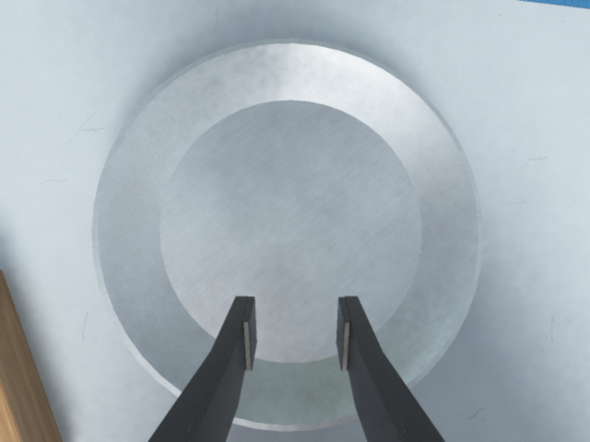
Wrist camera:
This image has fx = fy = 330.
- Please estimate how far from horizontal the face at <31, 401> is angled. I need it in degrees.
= 90
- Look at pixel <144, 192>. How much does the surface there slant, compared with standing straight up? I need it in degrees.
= 57
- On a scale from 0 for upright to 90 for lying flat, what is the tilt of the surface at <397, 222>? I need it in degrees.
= 90
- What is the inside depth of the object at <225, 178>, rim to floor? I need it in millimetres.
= 16
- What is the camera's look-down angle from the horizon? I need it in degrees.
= 82
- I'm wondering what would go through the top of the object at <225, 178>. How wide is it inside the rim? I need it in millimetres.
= 187
